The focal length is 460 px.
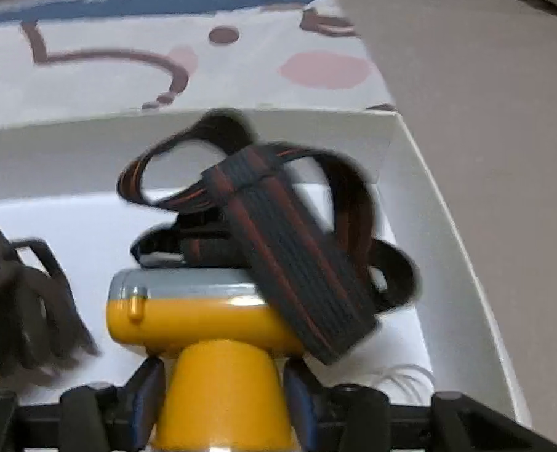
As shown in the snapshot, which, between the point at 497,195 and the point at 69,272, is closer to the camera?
the point at 69,272

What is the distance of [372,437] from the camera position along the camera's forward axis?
0.073m

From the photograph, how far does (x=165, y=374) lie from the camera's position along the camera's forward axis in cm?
12.3

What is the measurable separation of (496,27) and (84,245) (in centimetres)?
51.6

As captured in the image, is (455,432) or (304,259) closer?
(455,432)

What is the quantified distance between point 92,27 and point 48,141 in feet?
0.604

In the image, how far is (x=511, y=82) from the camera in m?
0.392

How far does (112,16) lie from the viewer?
0.358 meters

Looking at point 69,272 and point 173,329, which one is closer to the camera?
point 173,329

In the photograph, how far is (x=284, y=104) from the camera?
0.966ft

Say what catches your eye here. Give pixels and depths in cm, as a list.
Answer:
- headlamp (207, 319): 11.4 cm
- white open box (22, 147): 20.6 cm

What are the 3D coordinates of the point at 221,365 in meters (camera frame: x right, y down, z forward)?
(-0.014, 0.035, 0.111)

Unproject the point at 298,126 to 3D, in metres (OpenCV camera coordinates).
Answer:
(0.010, -0.050, 0.227)

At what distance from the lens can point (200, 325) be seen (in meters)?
0.115

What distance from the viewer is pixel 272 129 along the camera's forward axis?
226 mm

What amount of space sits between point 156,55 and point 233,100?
0.268 ft

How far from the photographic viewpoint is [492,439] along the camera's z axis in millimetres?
73

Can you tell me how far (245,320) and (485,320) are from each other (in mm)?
95
